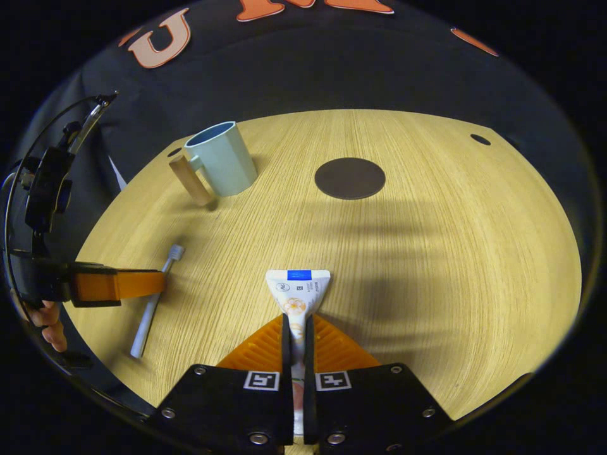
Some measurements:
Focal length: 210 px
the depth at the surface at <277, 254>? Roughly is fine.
In this image, the depth of the surface at <277, 254> is roughly 19 centimeters.
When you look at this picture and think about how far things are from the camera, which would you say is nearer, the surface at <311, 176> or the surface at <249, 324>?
Measured from the camera, the closer of the surface at <311, 176> and the surface at <249, 324> is the surface at <249, 324>.
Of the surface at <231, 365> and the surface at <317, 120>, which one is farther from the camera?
Ranking the surface at <317, 120> and the surface at <231, 365> by depth, the farther comes out as the surface at <317, 120>.
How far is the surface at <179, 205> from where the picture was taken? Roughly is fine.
From where the picture was taken, the surface at <179, 205> is about 28 centimeters away.
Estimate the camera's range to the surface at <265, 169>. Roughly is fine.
The distance between the lens and the surface at <265, 169> is 29 centimeters.
